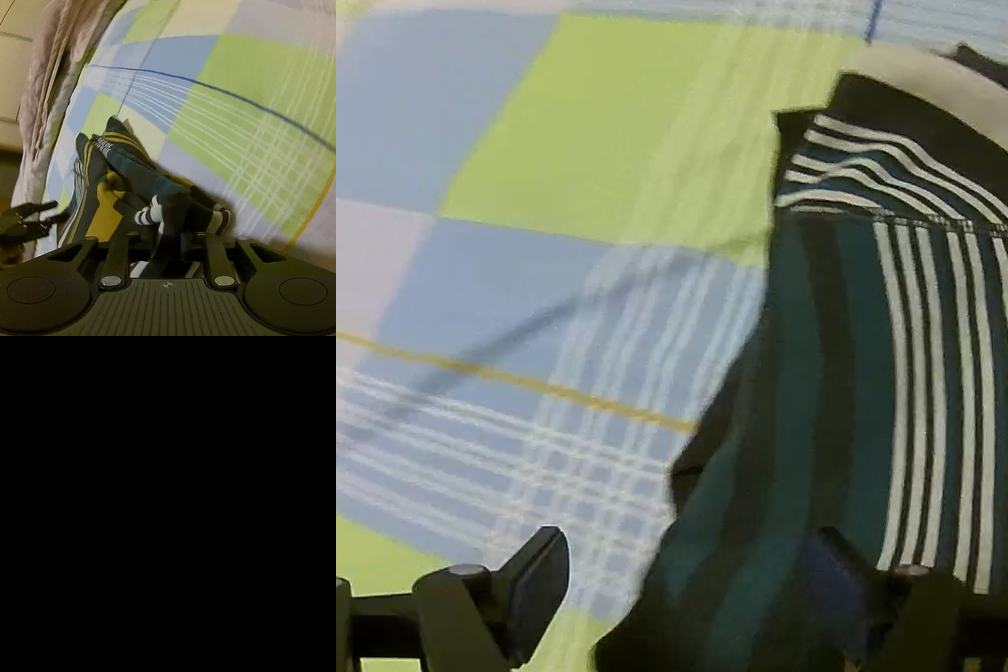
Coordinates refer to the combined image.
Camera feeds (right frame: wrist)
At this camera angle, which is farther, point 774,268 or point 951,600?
point 774,268

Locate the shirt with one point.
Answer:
(1007,386)

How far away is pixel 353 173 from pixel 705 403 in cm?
22.2

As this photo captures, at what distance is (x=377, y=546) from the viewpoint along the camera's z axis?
0.213m

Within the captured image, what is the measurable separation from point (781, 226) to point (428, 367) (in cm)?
14.3

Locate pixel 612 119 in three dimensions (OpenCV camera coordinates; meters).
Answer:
(-0.026, -0.095, 0.271)

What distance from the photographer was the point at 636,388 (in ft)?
0.715

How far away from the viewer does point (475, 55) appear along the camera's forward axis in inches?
12.35

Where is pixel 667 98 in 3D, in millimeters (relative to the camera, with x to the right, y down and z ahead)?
(-2, -104, 270)

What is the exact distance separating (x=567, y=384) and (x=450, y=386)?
0.158 feet

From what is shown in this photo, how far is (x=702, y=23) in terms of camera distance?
0.287 metres

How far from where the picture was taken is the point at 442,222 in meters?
0.268

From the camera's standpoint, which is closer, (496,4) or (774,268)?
(774,268)

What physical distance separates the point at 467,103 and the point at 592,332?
0.153 m

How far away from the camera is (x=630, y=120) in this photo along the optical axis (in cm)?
26.9

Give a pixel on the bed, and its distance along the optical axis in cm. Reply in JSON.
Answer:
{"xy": [547, 118], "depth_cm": 28.0}

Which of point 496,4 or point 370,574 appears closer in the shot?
point 370,574

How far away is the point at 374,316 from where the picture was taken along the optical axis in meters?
0.256

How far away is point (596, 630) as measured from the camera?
187 mm
